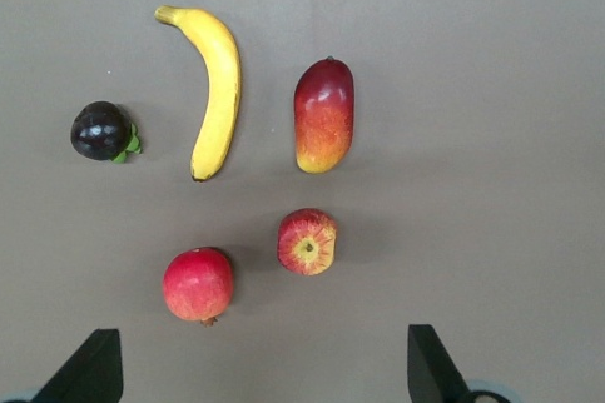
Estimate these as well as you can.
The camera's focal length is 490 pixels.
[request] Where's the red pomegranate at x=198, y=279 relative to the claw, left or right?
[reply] Left
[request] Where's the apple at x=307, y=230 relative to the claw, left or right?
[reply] Right
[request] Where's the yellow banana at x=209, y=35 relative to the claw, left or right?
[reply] Left
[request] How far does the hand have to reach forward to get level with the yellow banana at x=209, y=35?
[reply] 34.6 cm
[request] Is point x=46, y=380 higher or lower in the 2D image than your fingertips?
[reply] Lower
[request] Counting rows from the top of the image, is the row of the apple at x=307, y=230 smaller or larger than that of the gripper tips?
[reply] Smaller
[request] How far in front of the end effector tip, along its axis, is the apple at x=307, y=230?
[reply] 34.8 cm
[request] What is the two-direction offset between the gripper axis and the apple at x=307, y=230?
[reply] Right 1.9 cm and down 4.9 cm
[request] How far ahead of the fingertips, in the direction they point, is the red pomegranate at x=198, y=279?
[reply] 33.8 cm
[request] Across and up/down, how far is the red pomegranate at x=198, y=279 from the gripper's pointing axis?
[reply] Left 9.5 cm and down 10.0 cm
